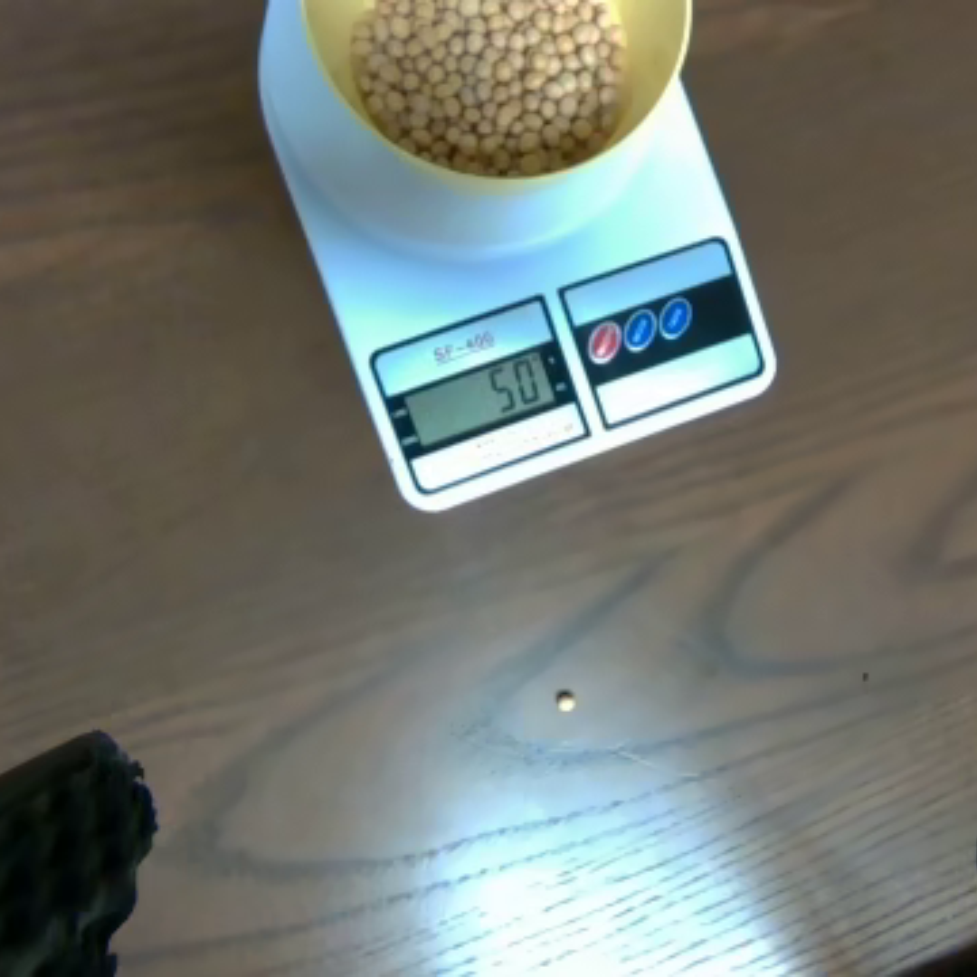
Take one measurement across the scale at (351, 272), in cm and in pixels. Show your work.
Real size: about 15.2 cm
Edges: (315, 265), (711, 170)
Apparent size = sqrt((711 - 315)^2 + (265 - 170)^2) = 407 px
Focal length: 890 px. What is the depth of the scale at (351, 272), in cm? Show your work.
Distance from the camera = focal length * real size / apparent size = 890 * 15.2 / 407 = 33.2 cm
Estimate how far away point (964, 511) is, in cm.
36.8
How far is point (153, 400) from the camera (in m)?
0.330
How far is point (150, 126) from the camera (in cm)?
33.3
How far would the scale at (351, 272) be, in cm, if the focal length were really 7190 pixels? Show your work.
Distance from the camera = focal length * real size / apparent size = 7190 * 15.2 / 407 = 268.5 cm
